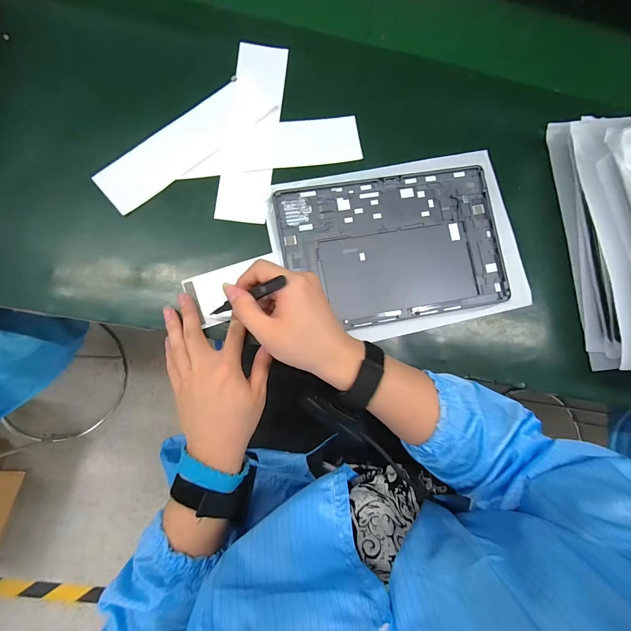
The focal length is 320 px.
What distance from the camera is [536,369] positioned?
0.381 meters

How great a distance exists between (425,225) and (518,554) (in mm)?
315

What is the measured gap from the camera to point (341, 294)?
0.363 m

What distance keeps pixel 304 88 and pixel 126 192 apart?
24.1cm

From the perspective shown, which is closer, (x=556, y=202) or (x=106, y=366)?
(x=556, y=202)

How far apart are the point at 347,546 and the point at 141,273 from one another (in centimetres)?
33.0

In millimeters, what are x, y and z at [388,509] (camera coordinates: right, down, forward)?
(71, 189, 311)

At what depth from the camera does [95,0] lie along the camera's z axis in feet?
1.249

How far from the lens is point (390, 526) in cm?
29.5

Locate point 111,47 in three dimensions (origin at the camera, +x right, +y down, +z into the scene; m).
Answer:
(-0.263, -0.344, 0.410)

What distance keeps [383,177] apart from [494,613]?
15.15 inches

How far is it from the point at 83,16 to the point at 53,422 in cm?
102.0

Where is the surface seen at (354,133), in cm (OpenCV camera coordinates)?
(4.6, -21.9, 38.3)

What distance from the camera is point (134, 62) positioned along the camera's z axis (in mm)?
426

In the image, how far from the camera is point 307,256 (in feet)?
1.185

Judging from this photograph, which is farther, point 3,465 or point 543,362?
point 3,465

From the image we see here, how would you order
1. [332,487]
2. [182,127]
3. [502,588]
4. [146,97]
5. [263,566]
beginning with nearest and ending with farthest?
[502,588], [263,566], [332,487], [182,127], [146,97]

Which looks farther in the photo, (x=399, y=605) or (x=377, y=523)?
(x=377, y=523)

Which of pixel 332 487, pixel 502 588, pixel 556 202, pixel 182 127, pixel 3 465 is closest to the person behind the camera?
pixel 502 588

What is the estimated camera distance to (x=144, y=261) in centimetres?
34.4

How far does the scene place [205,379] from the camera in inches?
12.20

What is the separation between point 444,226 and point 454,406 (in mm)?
210

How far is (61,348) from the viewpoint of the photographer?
22.03 inches
